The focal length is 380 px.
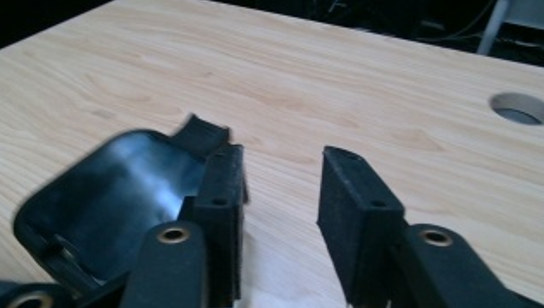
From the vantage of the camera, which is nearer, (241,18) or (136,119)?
(136,119)

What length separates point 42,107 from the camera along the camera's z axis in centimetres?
34.9

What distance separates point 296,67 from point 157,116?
0.152 m

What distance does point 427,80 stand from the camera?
37.2cm

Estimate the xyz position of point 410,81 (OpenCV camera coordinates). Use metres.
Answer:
(0.133, -0.069, 0.369)

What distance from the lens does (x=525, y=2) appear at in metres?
1.384

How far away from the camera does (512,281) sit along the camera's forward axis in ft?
0.697

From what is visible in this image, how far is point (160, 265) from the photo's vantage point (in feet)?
0.201

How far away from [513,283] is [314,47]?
0.988 feet

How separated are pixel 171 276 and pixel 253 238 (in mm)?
179

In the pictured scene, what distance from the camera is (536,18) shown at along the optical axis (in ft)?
4.568

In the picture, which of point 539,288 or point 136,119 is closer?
point 539,288

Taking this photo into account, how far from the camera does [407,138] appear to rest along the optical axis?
1.005 ft

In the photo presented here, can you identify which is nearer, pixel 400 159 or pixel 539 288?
pixel 539 288

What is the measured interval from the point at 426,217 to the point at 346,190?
18.5 cm

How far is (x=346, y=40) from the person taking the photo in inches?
17.28

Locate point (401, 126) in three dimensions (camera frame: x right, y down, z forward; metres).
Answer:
(0.108, -0.023, 0.318)
